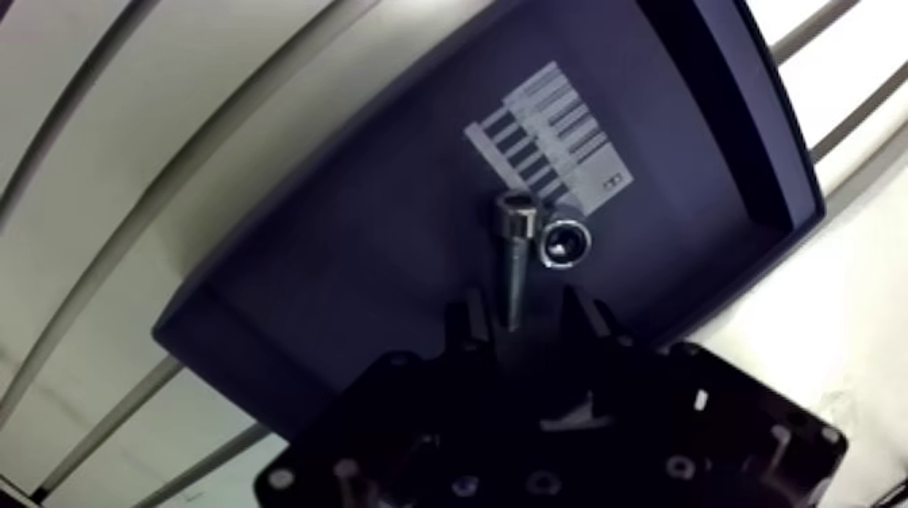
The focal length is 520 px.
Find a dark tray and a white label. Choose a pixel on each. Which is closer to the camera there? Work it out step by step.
Dark tray: pixel (319, 292), depth: about 17.8 cm
White label: pixel (541, 139), depth: about 15.8 cm
Compare the depths: 15.8 < 17.8
Answer: white label
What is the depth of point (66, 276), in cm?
17.3
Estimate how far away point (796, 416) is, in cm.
9.8
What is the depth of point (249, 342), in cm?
17.9
